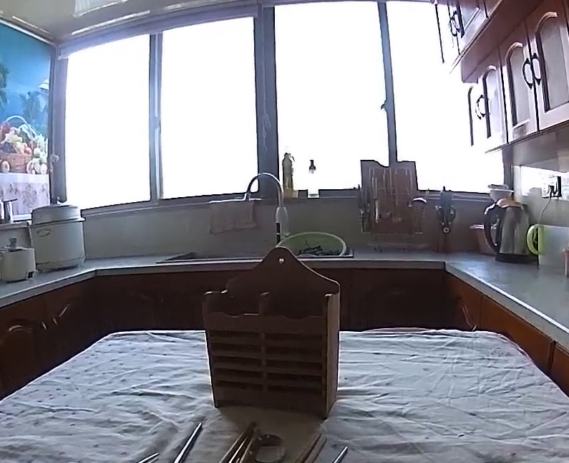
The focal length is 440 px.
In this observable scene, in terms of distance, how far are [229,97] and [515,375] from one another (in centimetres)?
225.2

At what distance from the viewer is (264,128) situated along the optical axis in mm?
2423

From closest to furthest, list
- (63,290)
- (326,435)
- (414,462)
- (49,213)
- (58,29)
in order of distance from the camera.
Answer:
(414,462) < (326,435) < (63,290) < (49,213) < (58,29)

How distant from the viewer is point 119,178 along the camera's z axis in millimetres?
2564

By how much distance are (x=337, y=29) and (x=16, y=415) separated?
246.3cm

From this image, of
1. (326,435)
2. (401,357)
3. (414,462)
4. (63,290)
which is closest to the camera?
(414,462)

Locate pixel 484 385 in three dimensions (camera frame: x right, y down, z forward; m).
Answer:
(0.270, 0.194, 0.522)

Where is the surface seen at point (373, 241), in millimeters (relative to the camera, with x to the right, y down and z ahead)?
(412, 41, 2023)

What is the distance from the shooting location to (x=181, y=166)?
2.521 m

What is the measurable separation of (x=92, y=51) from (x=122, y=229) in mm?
1267

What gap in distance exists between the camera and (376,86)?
92.46 inches

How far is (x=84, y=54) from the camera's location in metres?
2.574

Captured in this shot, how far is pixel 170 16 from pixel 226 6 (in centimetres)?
34.5

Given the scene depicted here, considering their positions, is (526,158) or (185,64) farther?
(185,64)

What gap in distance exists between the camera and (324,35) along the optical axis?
238.5 centimetres

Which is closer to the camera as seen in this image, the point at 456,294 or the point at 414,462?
the point at 414,462

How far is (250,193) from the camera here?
7.432 ft

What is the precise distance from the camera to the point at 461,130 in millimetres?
2239

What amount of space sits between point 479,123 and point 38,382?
200.0 cm

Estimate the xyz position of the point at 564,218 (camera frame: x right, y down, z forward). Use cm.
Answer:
(115.7, -11.8, 158.6)

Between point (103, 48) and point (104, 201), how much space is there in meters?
1.038

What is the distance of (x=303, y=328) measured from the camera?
466 mm

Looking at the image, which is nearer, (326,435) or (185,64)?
(326,435)
